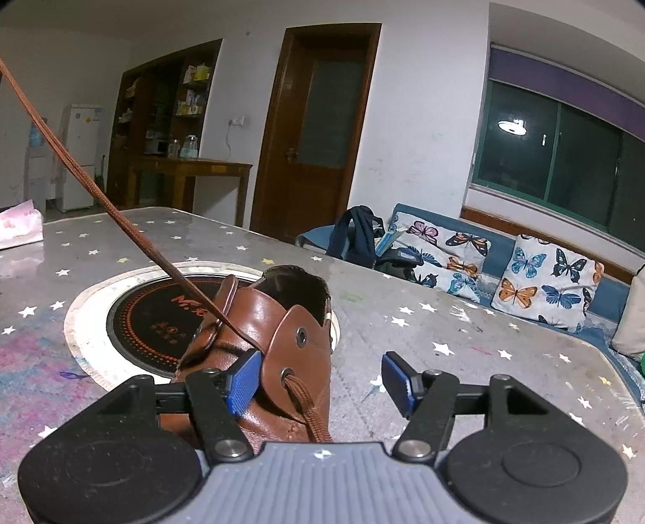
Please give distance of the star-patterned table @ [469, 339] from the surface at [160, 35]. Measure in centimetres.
459.4
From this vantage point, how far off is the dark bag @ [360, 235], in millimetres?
1319
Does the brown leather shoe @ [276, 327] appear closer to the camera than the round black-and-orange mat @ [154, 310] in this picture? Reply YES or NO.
YES.
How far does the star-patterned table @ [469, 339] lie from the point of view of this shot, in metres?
0.379
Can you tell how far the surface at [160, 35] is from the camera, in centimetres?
285.5
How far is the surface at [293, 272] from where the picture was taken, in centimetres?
27.7
